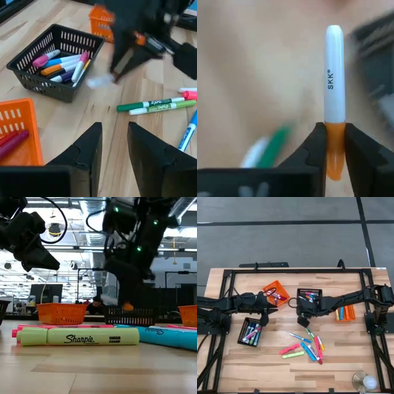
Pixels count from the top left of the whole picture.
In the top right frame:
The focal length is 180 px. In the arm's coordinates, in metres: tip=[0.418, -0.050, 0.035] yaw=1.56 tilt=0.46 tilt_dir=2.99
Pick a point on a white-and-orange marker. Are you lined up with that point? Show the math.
White-and-orange marker: at (333, 95)
Spot straight below the gripper: (335, 129)
Gap right in the picture: about -0.002 m
Gap up in the picture: about 0.019 m
Picture right, in the arm's axes = (cos(yaw), sin(yaw)) = (cos(1.56), sin(1.56)) = (0.011, 1.000)
Picture up, in the arm's axes = (-sin(yaw), cos(yaw)) = (-1.000, 0.011)
Move = gap right * picture right + gap up * picture up = -0.002 * (0.011, 1.000) + 0.019 * (-1.000, 0.011) = (-0.019, -0.002) m
New position = tip + move = (0.418, -0.050) + (-0.019, -0.002) = (0.399, -0.052) m
Length of the move = sqrt((-0.019)^2 + (-0.002)^2) = 0.019 m
Lined up (within 0.02 m)? 0.019 < 0.02, so yes
